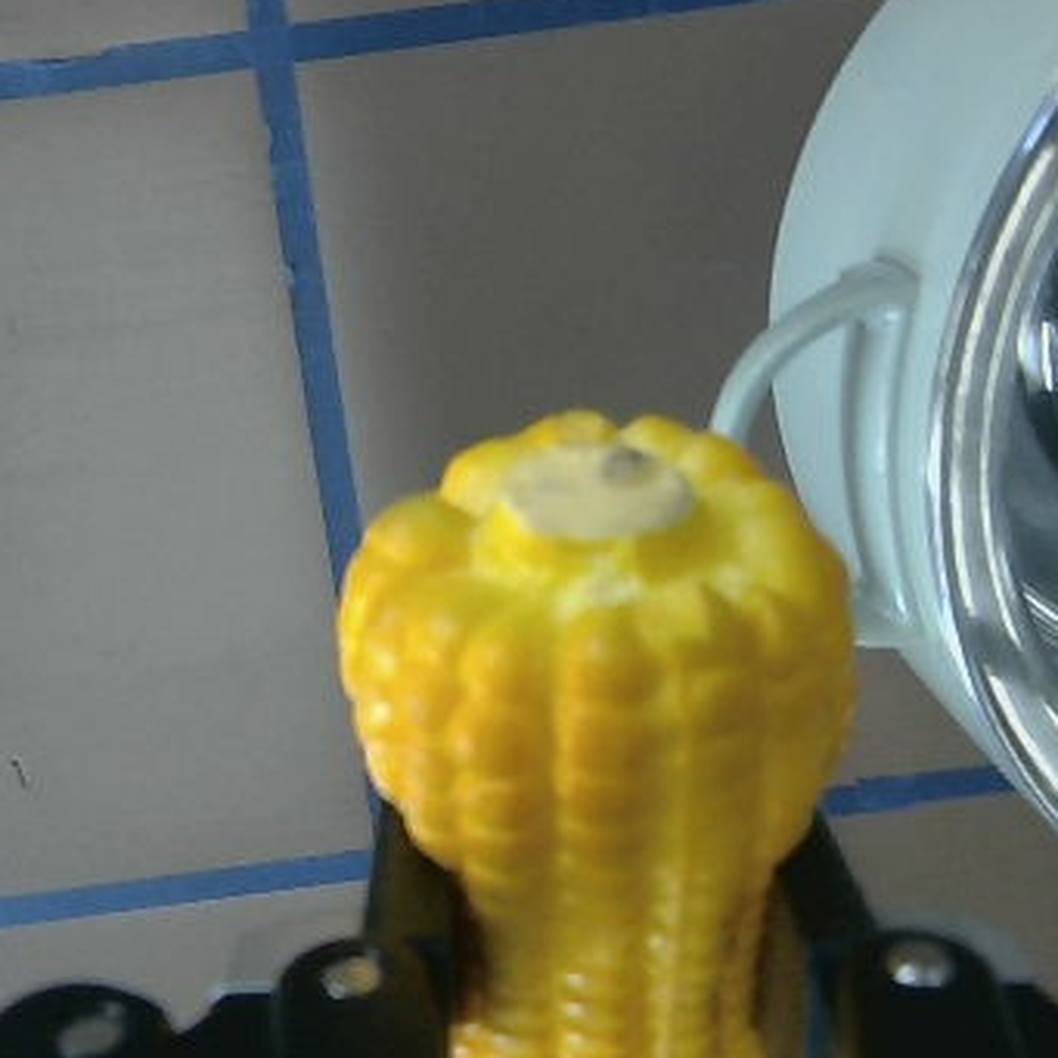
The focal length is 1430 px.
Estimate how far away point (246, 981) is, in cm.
11.8
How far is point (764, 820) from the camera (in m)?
0.130
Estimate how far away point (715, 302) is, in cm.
38.3
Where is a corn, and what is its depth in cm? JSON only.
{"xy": [597, 637], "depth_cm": 12.2}
